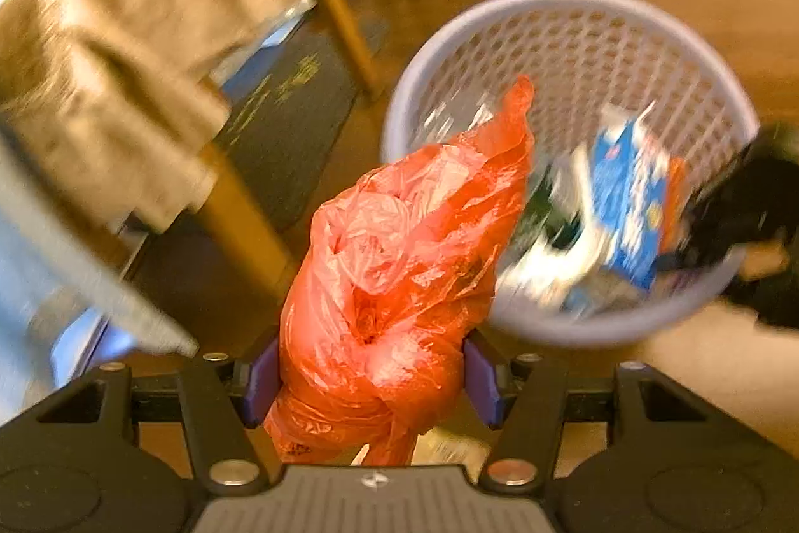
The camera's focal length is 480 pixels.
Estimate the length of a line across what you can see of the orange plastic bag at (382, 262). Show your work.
Actual span ≈ 5.8 cm
Edge pixels: (309, 237), (491, 299)
Span in the image = √((491 - 309)² + (299 - 237)²) = 192 px
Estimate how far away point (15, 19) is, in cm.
25.4
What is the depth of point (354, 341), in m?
0.128
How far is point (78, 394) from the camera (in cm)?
7.6
